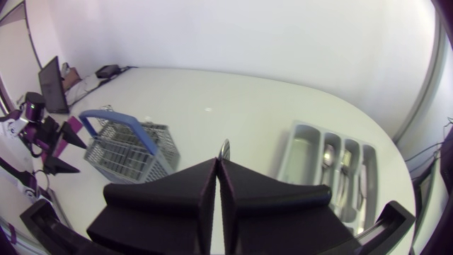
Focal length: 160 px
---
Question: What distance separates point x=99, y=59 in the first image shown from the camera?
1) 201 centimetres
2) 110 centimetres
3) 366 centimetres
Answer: 2

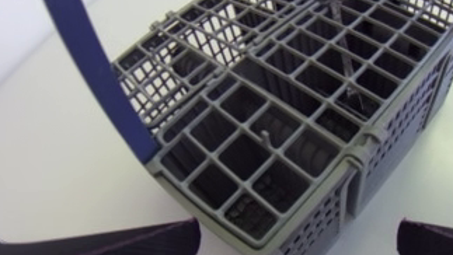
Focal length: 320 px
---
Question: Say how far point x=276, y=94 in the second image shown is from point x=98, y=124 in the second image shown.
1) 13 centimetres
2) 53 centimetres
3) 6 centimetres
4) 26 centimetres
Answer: 4

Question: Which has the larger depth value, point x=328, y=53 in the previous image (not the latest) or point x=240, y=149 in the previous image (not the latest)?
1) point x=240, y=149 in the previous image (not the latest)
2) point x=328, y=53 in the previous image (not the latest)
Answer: 2

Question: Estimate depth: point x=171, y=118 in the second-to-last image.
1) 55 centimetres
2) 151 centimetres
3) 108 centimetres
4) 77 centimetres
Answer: 1

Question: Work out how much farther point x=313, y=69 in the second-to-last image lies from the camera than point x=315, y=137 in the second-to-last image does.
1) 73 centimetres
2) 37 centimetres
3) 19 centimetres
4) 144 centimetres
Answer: 3

